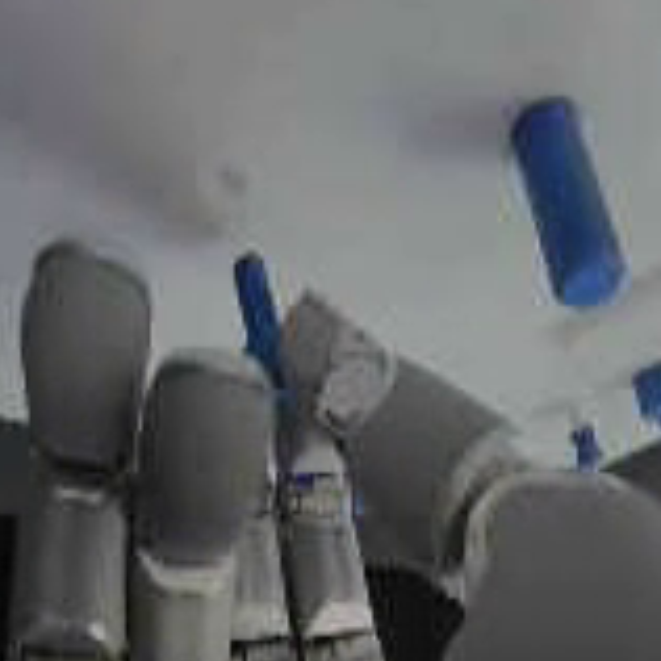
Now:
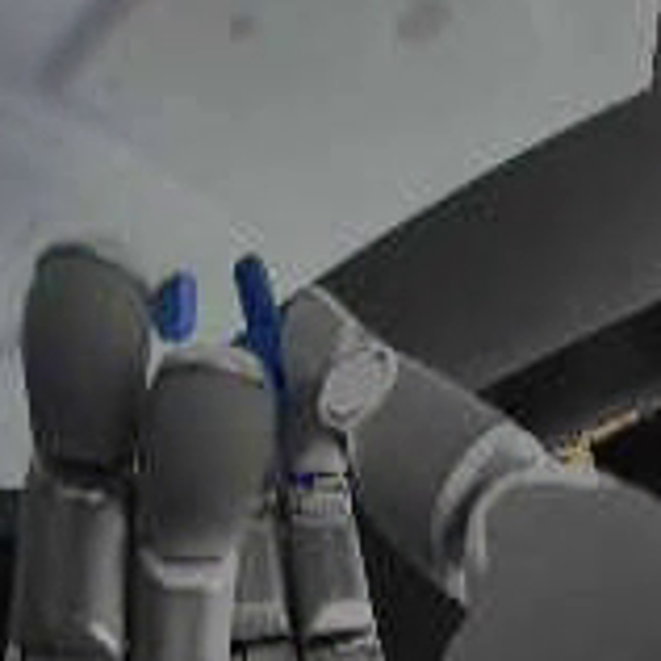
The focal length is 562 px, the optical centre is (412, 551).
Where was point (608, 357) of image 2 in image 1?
out of view
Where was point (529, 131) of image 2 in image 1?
out of view
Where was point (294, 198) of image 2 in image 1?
out of view
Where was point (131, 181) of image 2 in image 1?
out of view
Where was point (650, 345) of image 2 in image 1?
out of view
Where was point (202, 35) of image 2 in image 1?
out of view
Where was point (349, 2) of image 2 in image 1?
out of view
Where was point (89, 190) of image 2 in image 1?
out of view
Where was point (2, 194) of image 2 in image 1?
[642, 308]
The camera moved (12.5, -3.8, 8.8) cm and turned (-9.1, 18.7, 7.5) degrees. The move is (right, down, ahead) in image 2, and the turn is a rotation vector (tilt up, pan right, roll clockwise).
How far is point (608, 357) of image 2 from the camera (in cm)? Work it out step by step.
In image 1: out of view, so can't triangulate
Estimated depth ≈ 130.6 cm
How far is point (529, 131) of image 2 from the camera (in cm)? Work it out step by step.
In image 1: out of view, so can't triangulate
Estimated depth ≈ 20.8 cm
